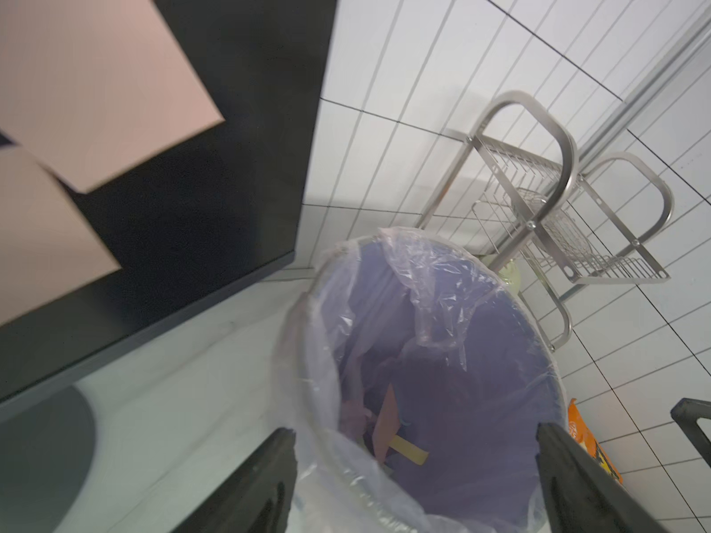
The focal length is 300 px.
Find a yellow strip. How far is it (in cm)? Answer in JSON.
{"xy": [408, 450], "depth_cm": 38.1}
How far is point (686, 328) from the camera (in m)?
0.533
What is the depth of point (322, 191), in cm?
45.9
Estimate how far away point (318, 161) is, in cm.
41.2
